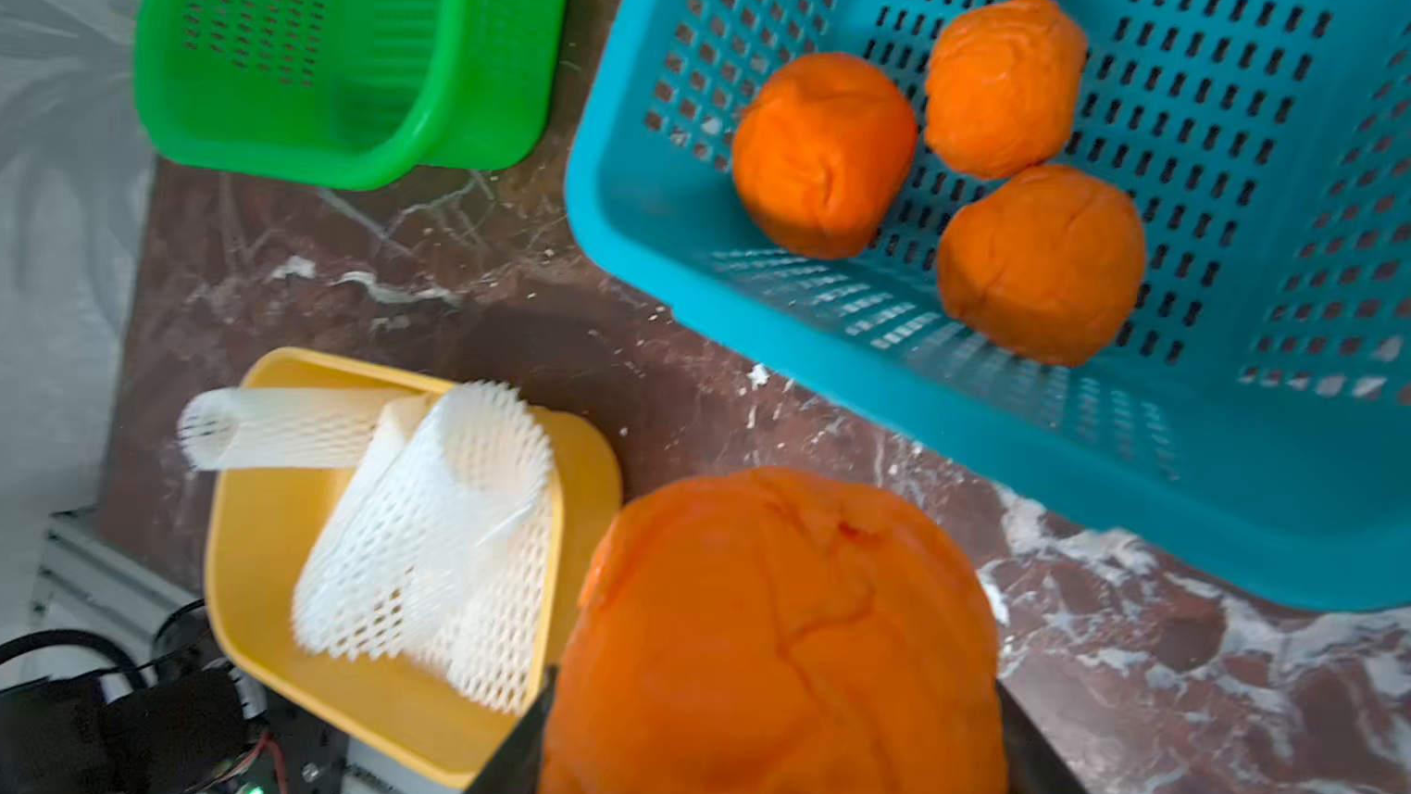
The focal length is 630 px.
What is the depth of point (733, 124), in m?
0.265
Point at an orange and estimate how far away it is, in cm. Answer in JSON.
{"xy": [773, 746], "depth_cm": 6.3}
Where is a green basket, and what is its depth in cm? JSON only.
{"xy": [347, 40], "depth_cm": 43.4}
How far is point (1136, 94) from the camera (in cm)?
24.7
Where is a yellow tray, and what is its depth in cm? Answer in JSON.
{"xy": [391, 703], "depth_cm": 31.1}
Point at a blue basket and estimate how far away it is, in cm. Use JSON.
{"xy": [1378, 12], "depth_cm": 22.0}
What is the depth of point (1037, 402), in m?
0.187
